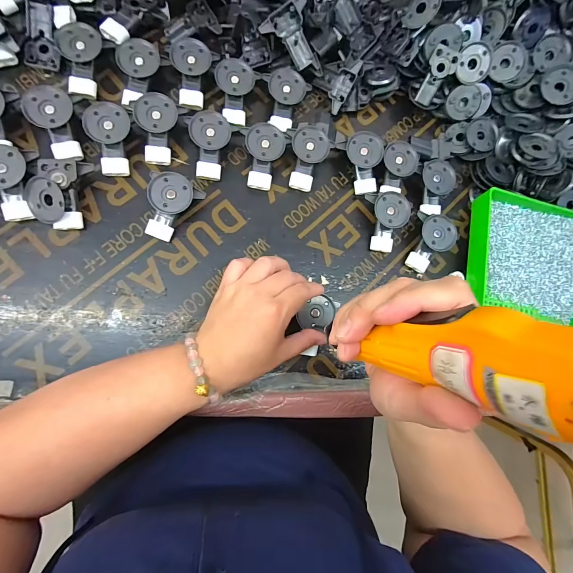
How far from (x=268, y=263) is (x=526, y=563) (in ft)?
1.10

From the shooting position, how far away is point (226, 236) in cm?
35.1

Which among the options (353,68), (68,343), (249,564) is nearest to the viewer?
(249,564)

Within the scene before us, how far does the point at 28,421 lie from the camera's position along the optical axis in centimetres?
25.1

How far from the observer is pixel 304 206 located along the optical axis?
37.2cm

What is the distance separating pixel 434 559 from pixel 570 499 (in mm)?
743

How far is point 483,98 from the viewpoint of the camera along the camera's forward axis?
0.39 m

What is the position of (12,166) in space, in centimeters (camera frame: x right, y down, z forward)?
(-26.0, -11.4, 29.7)

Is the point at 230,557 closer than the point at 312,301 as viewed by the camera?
Yes

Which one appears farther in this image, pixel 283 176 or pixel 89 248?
pixel 283 176

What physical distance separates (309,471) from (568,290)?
37.5 centimetres

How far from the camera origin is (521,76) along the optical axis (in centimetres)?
37.8

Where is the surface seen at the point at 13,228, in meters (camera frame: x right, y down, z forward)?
(-0.272, -0.058, 0.311)

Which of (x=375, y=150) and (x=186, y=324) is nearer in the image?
(x=186, y=324)

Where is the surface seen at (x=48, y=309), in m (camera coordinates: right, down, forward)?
(-0.234, 0.023, 0.306)

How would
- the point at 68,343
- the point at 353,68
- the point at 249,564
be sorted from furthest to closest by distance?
1. the point at 353,68
2. the point at 68,343
3. the point at 249,564

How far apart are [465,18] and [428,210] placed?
21.9 cm

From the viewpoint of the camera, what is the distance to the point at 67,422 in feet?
0.80

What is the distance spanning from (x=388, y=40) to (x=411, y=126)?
103 mm

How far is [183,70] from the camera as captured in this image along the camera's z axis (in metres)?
0.34

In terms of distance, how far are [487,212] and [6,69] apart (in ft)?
1.82

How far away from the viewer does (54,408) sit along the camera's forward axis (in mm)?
254

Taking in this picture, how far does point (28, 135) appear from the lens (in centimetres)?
32.6
